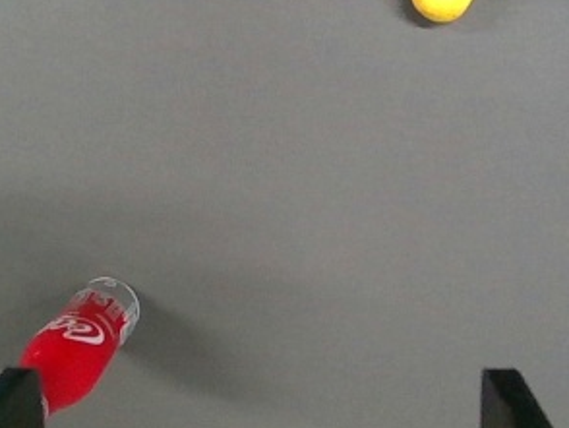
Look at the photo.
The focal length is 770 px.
The estimated depth of the surface at (x=227, y=274) from the camera is 60.6 centimeters.
The distance between the lens and the surface at (x=291, y=161) is 58.2 centimeters.
A string stretched from the surface at (x=291, y=161) to the surface at (x=388, y=281) would measure 12.2 centimeters.
A straight line from the surface at (x=316, y=163) to the surface at (x=126, y=6) would be 18.3 centimeters long.
The z-distance from the camera to the surface at (x=126, y=6) is 55.3 centimeters.
The z-distance from the camera to the surface at (x=388, y=281) is 60.7 centimeters.
